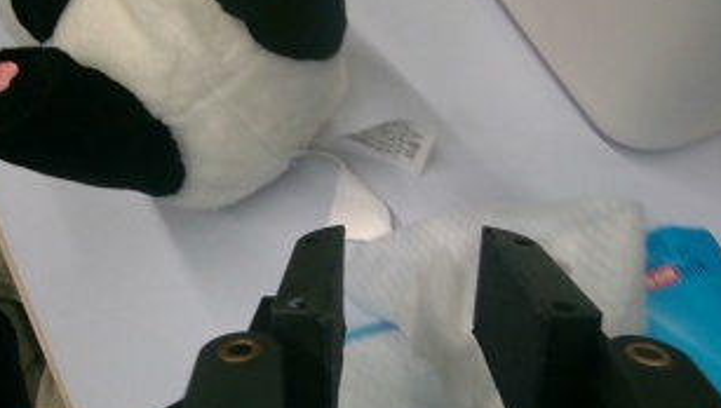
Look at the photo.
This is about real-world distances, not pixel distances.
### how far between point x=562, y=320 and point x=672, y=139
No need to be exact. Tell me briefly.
Looks like 22 centimetres.

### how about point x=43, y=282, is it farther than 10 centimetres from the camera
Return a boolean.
True

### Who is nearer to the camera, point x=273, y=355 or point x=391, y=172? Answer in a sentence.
The closer one is point x=273, y=355.

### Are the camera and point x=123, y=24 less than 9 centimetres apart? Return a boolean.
False

